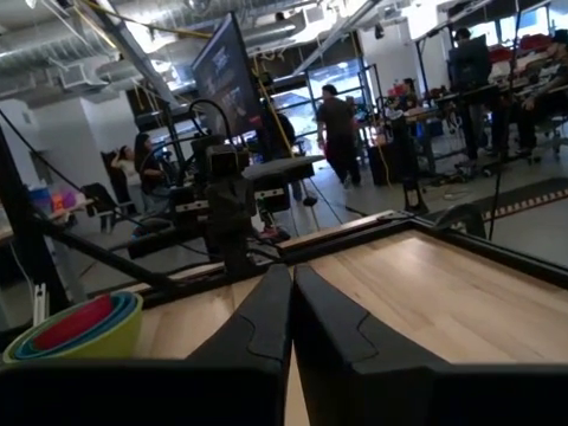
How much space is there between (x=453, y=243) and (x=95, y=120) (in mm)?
5320

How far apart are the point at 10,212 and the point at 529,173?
4.33m

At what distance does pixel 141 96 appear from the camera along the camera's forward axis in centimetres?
505.6

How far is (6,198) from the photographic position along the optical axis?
0.66 meters

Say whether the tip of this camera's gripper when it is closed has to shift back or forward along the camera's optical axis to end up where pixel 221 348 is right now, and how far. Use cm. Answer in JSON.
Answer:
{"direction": "back", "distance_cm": 4.8}

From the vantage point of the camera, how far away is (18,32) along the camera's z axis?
3.95 metres

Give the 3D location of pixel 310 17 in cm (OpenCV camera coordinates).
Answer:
(33.6, -254.3, 504.7)

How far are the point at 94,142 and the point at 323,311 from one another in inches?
218.42

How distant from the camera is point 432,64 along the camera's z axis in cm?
504.7

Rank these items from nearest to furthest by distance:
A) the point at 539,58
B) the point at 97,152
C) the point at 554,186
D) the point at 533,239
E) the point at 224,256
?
1. the point at 224,256
2. the point at 533,239
3. the point at 554,186
4. the point at 539,58
5. the point at 97,152

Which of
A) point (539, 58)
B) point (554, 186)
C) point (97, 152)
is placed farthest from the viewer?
point (97, 152)

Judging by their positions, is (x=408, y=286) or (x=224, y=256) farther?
(x=224, y=256)

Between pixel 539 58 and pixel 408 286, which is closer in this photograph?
pixel 408 286

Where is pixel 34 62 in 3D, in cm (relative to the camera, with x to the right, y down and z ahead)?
(-288.3, -174.7, 421.8)

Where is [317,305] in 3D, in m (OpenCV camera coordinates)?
(0.007, 0.020, 0.082)

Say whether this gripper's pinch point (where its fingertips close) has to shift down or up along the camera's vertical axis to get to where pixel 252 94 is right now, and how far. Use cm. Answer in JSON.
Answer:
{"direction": "up", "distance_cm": 39.7}

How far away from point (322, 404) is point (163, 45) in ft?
16.64

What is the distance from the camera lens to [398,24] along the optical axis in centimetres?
527.7

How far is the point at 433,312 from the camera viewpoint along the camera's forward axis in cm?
48.9

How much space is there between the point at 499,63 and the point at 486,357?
14.051 ft

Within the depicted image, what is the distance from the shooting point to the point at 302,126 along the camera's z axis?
17.112 ft

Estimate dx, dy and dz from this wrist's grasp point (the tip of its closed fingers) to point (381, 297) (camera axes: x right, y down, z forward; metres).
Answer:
(0.135, 0.101, 0.448)

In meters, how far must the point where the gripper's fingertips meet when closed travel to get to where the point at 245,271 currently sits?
0.66

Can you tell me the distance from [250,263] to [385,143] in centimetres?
405.9

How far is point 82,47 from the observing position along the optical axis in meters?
4.28

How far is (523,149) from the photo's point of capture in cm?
419.0
